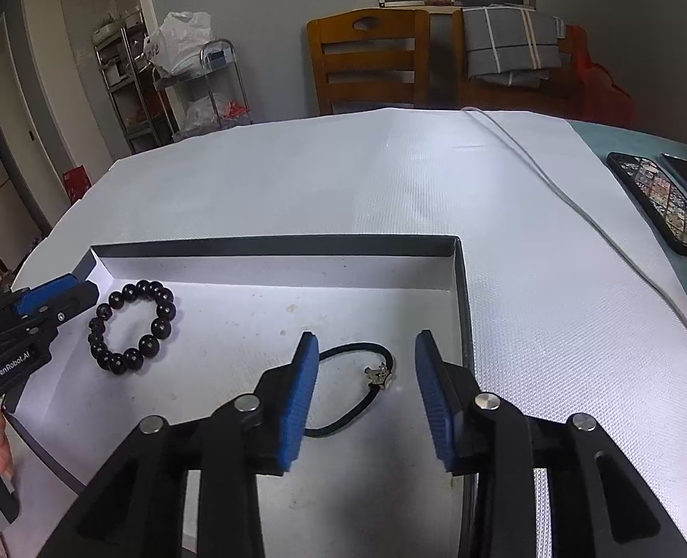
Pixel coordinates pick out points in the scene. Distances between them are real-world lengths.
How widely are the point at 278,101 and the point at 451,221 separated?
1.14m

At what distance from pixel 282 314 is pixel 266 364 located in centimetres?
3.4

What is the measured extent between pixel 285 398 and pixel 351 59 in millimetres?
1101

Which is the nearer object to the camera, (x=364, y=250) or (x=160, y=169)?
(x=364, y=250)

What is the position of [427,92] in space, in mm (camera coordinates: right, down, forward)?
(256, -585, 878)

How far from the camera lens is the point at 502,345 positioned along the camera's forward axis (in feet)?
0.51

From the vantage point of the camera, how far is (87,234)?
33.5 centimetres

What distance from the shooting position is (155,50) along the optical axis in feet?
2.53

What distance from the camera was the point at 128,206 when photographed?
0.35 meters

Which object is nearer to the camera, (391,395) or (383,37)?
(391,395)

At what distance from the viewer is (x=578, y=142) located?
289 millimetres

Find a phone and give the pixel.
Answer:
(659, 199)

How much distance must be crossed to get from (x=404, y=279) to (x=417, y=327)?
2.9cm

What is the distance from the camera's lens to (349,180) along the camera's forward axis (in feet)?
0.95

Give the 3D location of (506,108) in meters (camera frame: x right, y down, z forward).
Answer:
(0.482, -0.508, 0.790)

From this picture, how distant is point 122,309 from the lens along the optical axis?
0.724 feet

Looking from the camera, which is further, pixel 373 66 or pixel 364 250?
pixel 373 66

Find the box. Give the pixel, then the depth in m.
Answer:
(273, 246), 0.188 m

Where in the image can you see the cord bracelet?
(363, 381)

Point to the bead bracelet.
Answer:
(132, 326)

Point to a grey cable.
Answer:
[569,196]

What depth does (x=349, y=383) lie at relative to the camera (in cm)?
15.8
